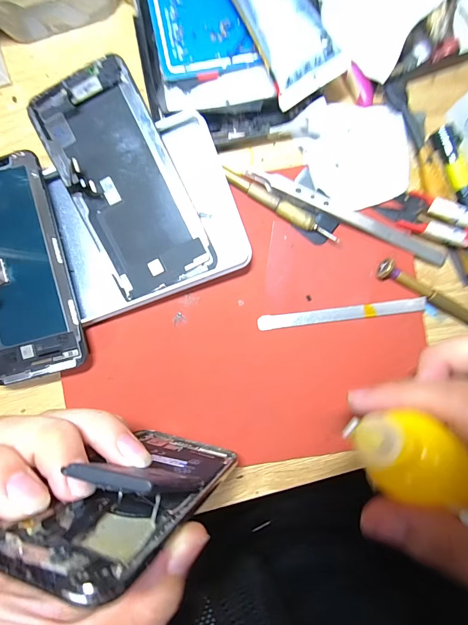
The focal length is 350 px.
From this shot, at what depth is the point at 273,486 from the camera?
24.5 centimetres

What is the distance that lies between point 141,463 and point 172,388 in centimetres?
9.1

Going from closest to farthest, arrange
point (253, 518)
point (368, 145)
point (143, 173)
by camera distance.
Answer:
point (143, 173) < point (368, 145) < point (253, 518)

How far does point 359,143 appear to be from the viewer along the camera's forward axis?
236 mm

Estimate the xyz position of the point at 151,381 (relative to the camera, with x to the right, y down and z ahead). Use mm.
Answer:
(-57, 48, 238)

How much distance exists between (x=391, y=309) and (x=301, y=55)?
6.46 inches

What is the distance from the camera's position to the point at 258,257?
23.5 cm

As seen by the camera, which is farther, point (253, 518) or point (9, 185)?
point (253, 518)

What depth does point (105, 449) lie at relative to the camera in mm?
147

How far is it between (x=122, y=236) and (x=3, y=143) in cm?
11.7

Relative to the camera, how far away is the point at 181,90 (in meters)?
0.226

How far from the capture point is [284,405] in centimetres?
22.9

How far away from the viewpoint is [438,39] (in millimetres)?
214

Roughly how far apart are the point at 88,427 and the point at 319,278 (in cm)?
16.5

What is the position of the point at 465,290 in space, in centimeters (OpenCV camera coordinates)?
(16.2, -1.5, 24.2)

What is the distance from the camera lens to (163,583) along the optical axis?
121mm

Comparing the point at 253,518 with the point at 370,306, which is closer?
the point at 370,306

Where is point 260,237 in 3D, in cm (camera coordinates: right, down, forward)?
(1.8, -5.1, 23.5)

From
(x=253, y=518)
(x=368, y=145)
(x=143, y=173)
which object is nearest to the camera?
(x=143, y=173)

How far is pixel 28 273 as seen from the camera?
0.721 feet

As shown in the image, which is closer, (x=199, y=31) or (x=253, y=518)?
(x=199, y=31)

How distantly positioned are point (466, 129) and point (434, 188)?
4.1cm

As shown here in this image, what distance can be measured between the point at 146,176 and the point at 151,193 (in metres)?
0.010
